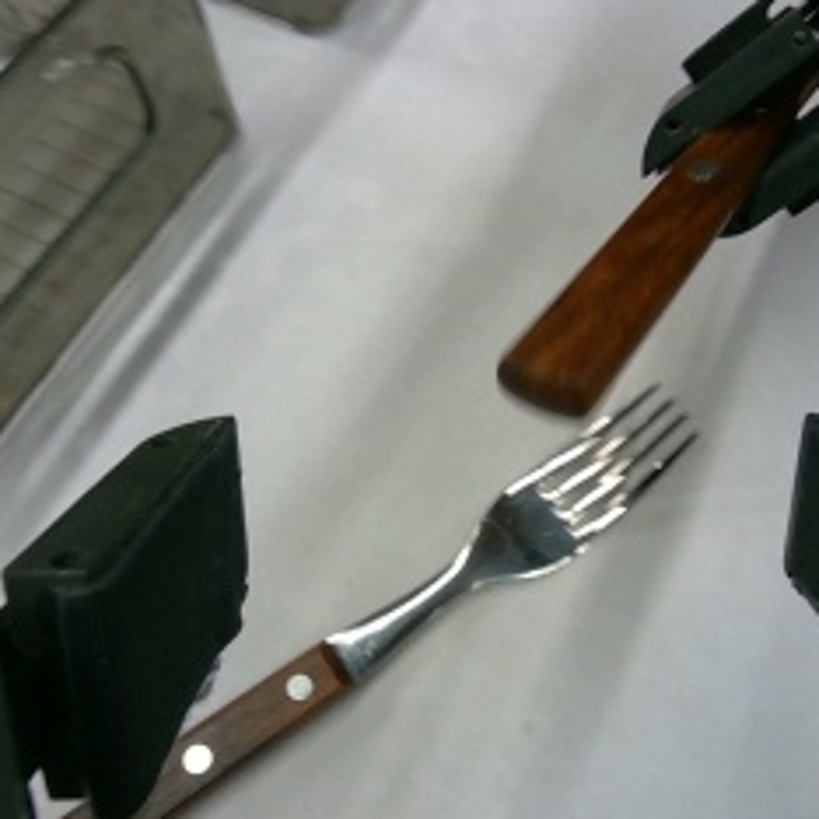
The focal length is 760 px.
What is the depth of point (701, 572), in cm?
19.6
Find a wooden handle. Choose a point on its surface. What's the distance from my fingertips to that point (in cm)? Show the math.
Where the fingertips would meet: pixel (522, 457), depth ≈ 11.4 cm
Wooden handle: pixel (568, 355), depth ≈ 12.0 cm
Forward = object depth - fingertip depth = 12.0 - 11.4 = 0.6 cm
Right of the fingertips ≈ 0.8 cm
Down from the fingertips ≈ -1.6 cm
Distance = √(forward² + right² + down²) = √(0.6² + 0.8² + (-1.6)²) = 1.9 cm
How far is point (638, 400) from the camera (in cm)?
21.4
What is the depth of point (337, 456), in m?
0.208
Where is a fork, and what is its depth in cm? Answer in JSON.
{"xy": [579, 491], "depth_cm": 20.4}
